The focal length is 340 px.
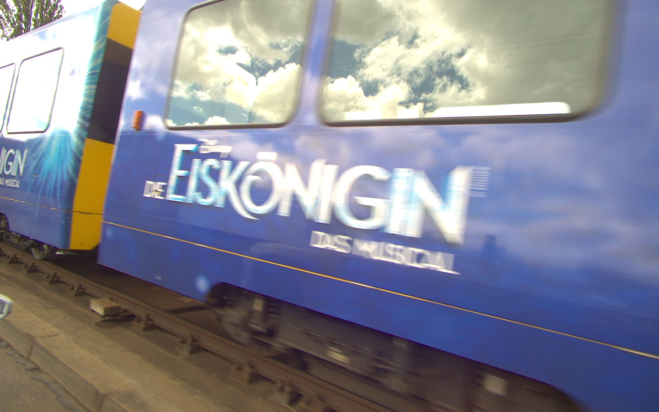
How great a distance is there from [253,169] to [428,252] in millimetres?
1387

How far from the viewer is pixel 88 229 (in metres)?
3.58

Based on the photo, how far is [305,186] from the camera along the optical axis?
223 cm

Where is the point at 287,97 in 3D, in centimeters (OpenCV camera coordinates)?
(-31, -80, 239)

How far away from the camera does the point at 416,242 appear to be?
1789 mm

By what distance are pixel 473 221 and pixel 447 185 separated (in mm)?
226

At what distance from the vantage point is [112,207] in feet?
10.9

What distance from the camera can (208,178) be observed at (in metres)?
2.67

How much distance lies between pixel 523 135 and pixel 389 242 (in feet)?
2.73

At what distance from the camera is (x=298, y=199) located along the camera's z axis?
2217 mm

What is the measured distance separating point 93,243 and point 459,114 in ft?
12.1

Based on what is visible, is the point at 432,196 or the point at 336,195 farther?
the point at 336,195

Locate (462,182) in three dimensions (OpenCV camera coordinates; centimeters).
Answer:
(66, -16, 172)

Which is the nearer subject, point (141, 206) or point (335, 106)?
point (335, 106)

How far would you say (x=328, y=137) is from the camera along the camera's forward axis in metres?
2.17

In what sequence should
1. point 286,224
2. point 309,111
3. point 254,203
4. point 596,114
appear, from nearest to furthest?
point 596,114 → point 286,224 → point 254,203 → point 309,111

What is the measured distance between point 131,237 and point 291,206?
181 cm

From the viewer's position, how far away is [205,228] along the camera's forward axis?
261 centimetres

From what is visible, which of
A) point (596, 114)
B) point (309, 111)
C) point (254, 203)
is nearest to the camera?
point (596, 114)

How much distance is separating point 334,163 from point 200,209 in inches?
48.2

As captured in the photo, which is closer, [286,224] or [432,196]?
[432,196]

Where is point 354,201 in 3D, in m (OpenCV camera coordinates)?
(0.14, -0.08, 2.01)

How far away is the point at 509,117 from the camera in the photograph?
164cm
